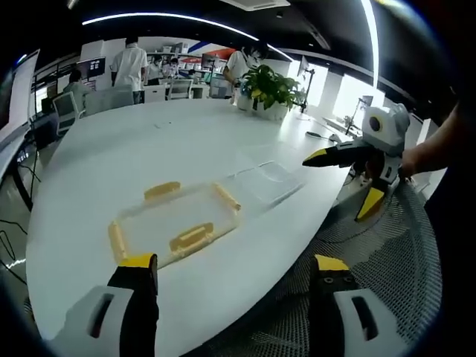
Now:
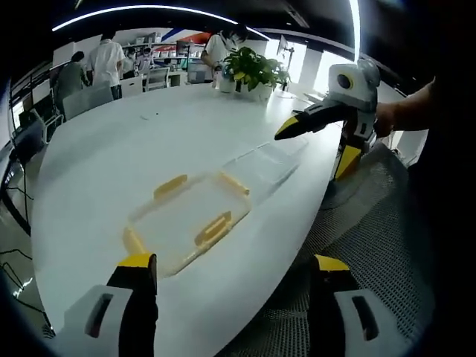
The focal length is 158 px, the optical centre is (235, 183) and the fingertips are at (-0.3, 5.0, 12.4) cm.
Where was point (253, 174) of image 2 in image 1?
[250, 190]
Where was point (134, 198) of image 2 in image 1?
[129, 197]
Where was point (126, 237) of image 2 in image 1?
[111, 231]
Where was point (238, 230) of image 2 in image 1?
[220, 243]
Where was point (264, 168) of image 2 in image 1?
[262, 185]
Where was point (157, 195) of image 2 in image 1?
[147, 197]
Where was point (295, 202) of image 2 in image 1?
[290, 225]
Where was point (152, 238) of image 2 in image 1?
[135, 236]
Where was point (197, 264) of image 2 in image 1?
[171, 270]
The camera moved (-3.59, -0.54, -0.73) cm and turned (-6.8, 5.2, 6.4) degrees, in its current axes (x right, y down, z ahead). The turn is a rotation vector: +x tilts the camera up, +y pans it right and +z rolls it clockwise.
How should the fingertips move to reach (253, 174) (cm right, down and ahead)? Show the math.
Same point in image 1: (250, 190)
Lens distortion: small
With the camera's turn undone = (250, 190) rotated by (6.8, -5.2, -6.4) degrees = (235, 170)
Disparity in x = 235 − 253 = -18 px
Pixels from centre = 235 − 235 = 0 px
Depth = (focal length × move right − pixels from centre × move ahead) ÷ disparity = (158 × (-3.59) − 0 × (-0.73)) ÷ (-18) = (-567.22 − 0) ÷ (-18) = -567.22 ÷ (-18) = 31.5 cm
Right of the camera = (x − centre x) × depth ÷ focal length = (253 − 235) × 31.5 ÷ 158 = 3.6 cm
Down from the camera = (y − centre y) × depth ÷ focal length = (174 − 183) × 31.5 ÷ 158 = -1.8 cm
Offset = (right, down, depth) − fingertips = (3.6, -1.8, 31.5) − (-0.3, 5.0, 12.4) = (3.9, -6.8, 19.1) cm
Between the fingers? no
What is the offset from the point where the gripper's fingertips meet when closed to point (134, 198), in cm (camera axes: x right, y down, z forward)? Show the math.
Same point in image 1: (129, 197)
Lens distortion: too large to triangulate
Estimated depth ≈ 22.0 cm
Right of the camera ≈ -16.5 cm
Down from the camera ≈ 2.5 cm
Offset = (right, down, depth) − fingertips = (-16.5, 2.5, 22.0) − (-0.3, 5.0, 12.4) = (-16.2, -2.5, 9.6) cm
Between the fingers? no
